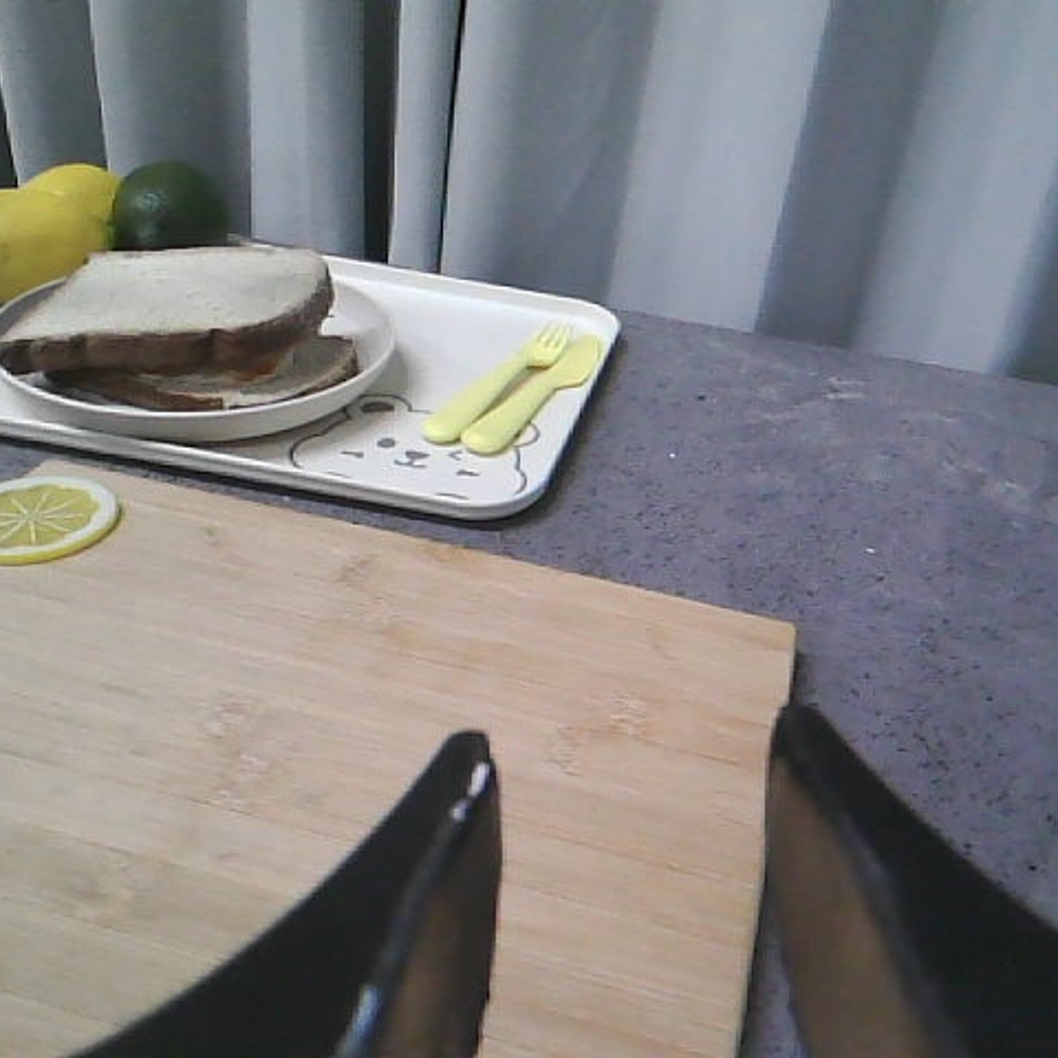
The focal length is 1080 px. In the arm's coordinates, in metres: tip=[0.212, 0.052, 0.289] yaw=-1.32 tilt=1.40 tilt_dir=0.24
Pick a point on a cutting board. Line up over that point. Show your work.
Cutting board: at (175, 715)
Going straight down, the gripper lands: below the picture
Error right in the picture: about -0.137 m
Error up in the picture: about 0.183 m
Picture right, in the arm's axes = (cos(yaw), sin(yaw)) = (cos(-1.32), sin(-1.32)) = (0.248, -0.969)
Picture up, in the arm's axes = (-sin(yaw), cos(yaw)) = (0.969, 0.248)
Move = error right * picture right + error up * picture up = -0.137 * (0.248, -0.969) + 0.183 * (0.969, 0.248) = (0.143, 0.178) m
Goal = tip + move = (0.212, 0.052) + (0.143, 0.178) = (0.355, 0.230) m
Length of the move = sqrt(0.143^2 + 0.178^2) = 0.228 m
Lined up before moving (within 0.02 m)? 0.228 >= 0.02, so no
